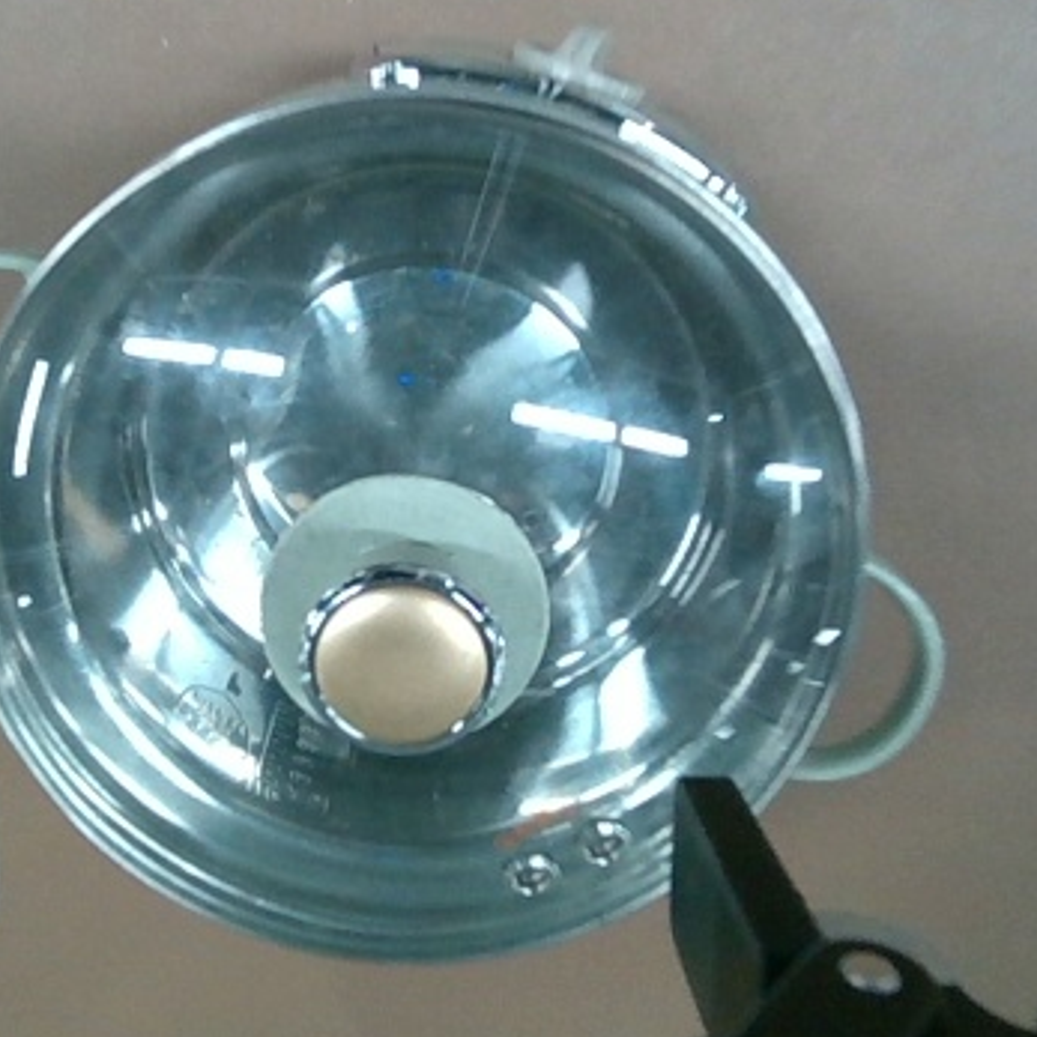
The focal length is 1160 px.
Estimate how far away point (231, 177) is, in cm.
29.4
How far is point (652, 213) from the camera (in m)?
0.29
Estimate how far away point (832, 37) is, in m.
0.40
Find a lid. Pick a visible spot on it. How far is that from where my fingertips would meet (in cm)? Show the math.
Where the fingertips would meet: pixel (334, 836), depth ≈ 16.4 cm
Lid: pixel (413, 491), depth ≈ 26.8 cm
Forward = object depth − fingertip depth = 26.8 − 16.4 = 10.4 cm
Right of the fingertips ≈ 1.2 cm
Down from the fingertips ≈ -4.1 cm
Distance = √(forward² + right² + down²) = √(10.4² + 1.2² + (-4.1)²) = 11.2 cm
